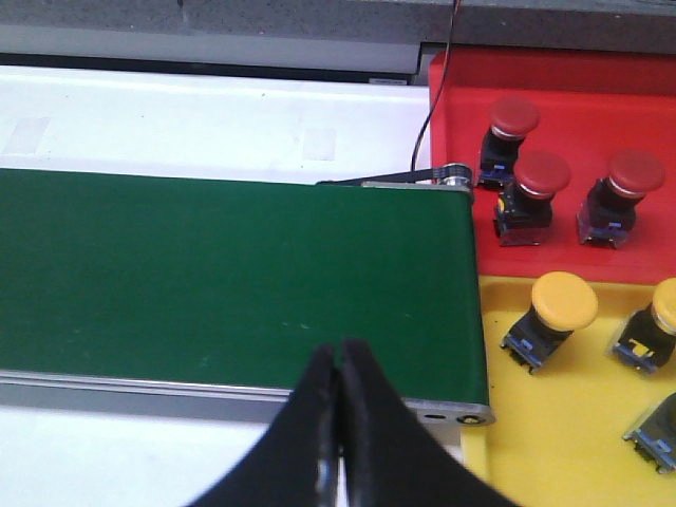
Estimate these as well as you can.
Prompt: Wider than 0.08 m? I mean the red button seen at (514, 115). (Y/N)
Response: N

Prompt: Estimate the true distance between the red button seen at (514, 115) and the red tray seen at (604, 102).
Response: 0.173 m

Prompt: Tell me the distance between the yellow tray seen at (555, 449) and the yellow button seen at (564, 300).
Response: 0.101 m

Prompt: the yellow button seen at (564, 300) how wide
Response: 0.037 m

Prompt: Which is nearer to the camera, would you say: the red button seen at (514, 115) or the yellow button seen at (564, 300)?
Response: the yellow button

